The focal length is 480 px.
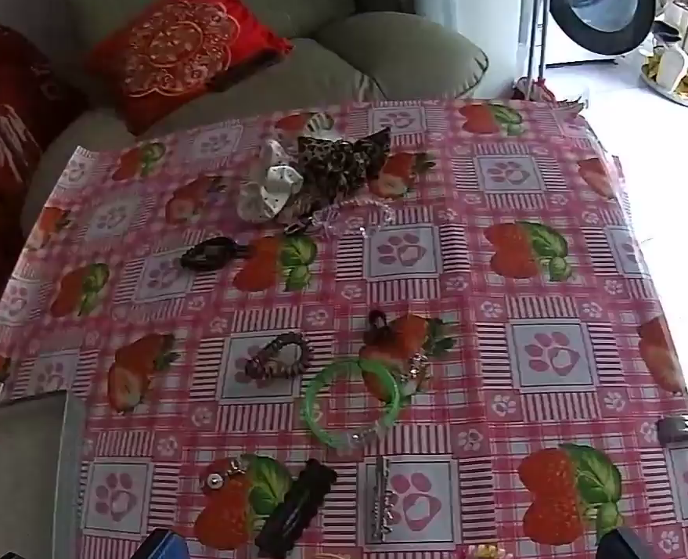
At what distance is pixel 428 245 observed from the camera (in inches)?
18.83

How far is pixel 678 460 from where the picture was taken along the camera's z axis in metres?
0.305

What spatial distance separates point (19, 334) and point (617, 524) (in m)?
0.676

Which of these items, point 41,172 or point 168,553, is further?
point 41,172

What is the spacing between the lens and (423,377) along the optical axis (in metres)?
0.387

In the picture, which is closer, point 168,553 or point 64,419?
point 168,553

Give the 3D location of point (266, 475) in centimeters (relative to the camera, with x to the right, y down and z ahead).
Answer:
(-6.4, 15.2, 35.5)

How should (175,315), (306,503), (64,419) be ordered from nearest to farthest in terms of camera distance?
(306,503) → (64,419) → (175,315)

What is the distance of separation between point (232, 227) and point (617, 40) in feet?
5.191

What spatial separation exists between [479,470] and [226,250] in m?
0.337

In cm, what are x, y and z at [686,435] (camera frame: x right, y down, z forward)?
(28.7, 11.5, 31.3)

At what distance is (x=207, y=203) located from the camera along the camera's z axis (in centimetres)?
58.2

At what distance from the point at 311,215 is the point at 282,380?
0.195 meters

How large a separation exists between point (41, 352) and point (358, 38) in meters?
0.912

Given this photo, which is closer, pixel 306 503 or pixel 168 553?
pixel 168 553

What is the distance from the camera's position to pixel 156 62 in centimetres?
101.5

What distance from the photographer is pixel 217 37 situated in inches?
40.77

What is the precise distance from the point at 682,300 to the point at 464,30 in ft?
3.087

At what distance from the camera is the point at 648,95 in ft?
5.619

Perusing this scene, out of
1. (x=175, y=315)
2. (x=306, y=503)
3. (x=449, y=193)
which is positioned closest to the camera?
(x=306, y=503)

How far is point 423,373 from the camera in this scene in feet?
1.278

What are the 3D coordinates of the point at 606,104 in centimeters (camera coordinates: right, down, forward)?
(101.2, -77.1, 166.1)

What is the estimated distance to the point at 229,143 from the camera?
0.665 metres
